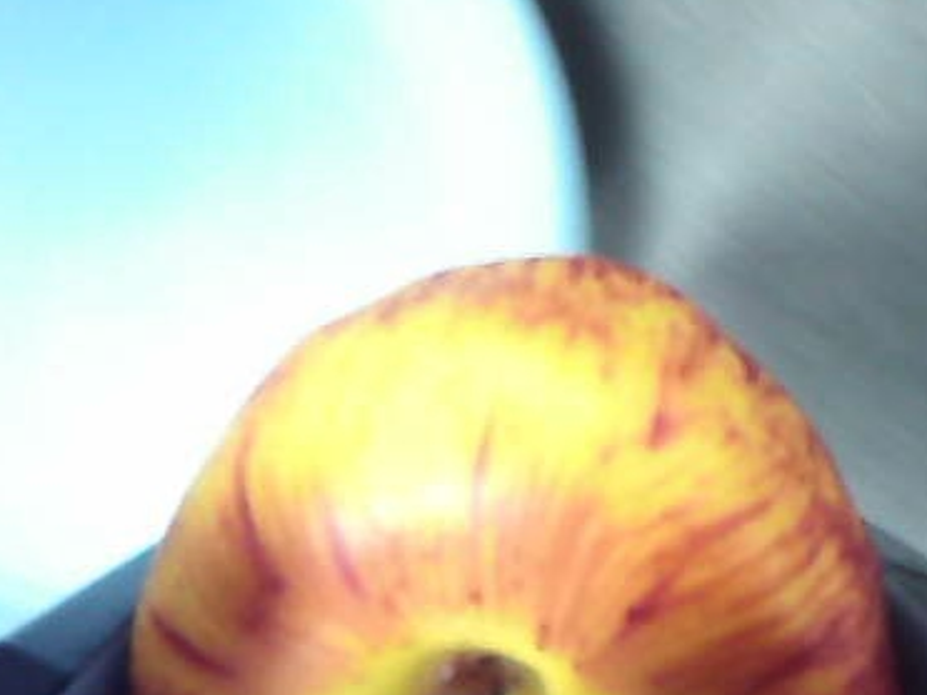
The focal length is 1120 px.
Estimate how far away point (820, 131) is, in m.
0.224
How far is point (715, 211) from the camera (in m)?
0.226
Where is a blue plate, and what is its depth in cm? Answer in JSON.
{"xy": [123, 61], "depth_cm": 24.2}
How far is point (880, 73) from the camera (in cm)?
22.2
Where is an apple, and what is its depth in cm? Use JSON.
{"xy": [518, 561], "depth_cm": 8.1}
